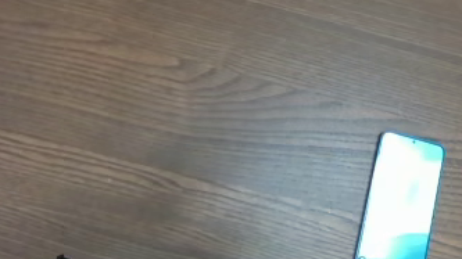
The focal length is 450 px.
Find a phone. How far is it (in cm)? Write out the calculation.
Location: (411, 157)
Endpoints: (367, 202), (434, 215)
Size in pixels = √((434 - 367)² + (215 - 202)²) = 68 px
Actual size ≈ 7.5 cm
Depth = focal length · actual size / size in pixels = 450 · 7.5 / 68 = 49.6 cm
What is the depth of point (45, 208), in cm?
45.0
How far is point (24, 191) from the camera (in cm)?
45.1
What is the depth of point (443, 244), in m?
0.50
